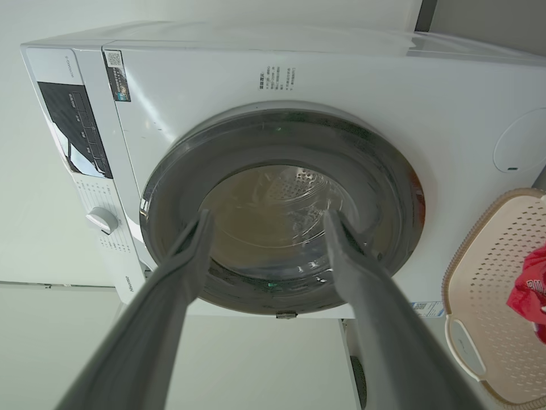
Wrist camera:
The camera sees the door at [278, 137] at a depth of 14.9 in.
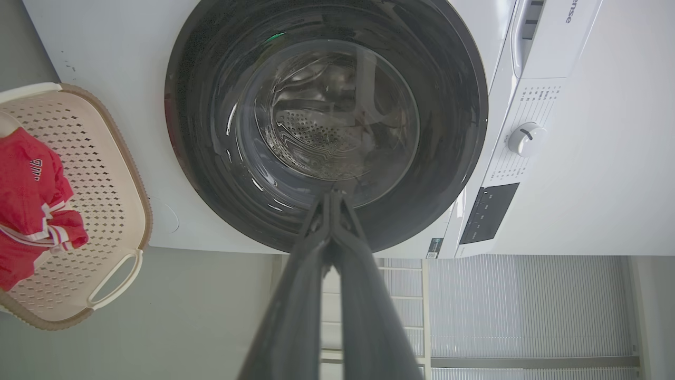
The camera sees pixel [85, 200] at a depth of 18.2 in.
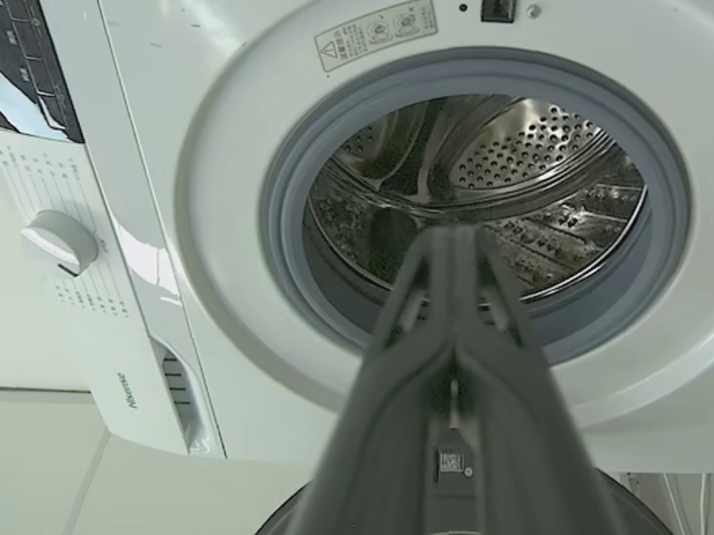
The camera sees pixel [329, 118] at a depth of 18.6 in.
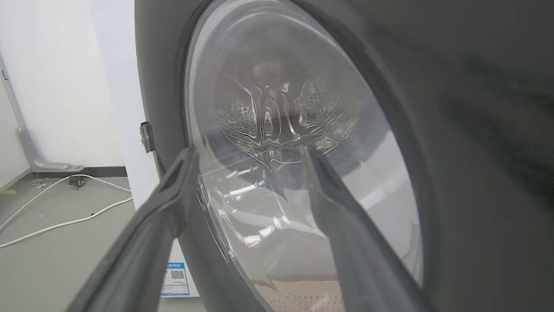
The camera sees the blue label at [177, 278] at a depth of 23.2 in.
